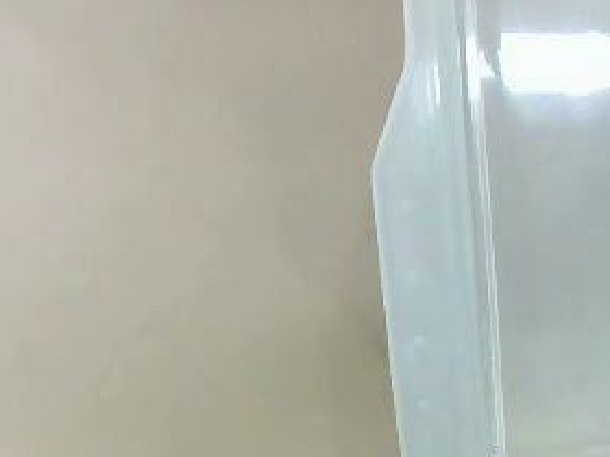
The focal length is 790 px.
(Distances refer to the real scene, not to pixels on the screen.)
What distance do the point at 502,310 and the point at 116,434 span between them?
151 mm

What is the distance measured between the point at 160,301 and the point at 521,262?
0.120m

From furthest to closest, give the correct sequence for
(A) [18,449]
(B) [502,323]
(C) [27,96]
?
(A) [18,449], (C) [27,96], (B) [502,323]

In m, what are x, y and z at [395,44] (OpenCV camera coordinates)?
(0.025, -0.052, 0.220)

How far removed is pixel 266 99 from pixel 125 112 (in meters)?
0.049

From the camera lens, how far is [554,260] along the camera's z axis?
0.215 metres

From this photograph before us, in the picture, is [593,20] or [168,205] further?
[168,205]

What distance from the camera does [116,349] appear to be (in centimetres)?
27.2

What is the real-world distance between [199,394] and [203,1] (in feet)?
0.427

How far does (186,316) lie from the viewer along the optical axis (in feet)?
0.857

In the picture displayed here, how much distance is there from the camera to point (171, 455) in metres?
0.278

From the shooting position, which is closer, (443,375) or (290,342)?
(443,375)

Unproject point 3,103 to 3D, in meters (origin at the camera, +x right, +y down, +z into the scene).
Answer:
(-0.106, -0.044, 0.262)

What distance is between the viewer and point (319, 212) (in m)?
0.239

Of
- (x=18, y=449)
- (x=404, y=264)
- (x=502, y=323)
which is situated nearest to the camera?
(x=404, y=264)

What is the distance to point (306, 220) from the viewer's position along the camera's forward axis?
0.241 metres

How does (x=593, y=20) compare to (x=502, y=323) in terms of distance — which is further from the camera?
(x=502, y=323)

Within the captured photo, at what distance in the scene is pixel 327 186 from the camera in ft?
0.777

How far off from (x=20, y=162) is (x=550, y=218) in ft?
0.582

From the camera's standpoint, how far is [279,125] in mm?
236

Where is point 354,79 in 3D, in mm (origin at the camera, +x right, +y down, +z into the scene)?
(13, -43, 226)

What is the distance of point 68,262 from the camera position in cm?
27.0

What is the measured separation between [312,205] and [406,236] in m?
0.128
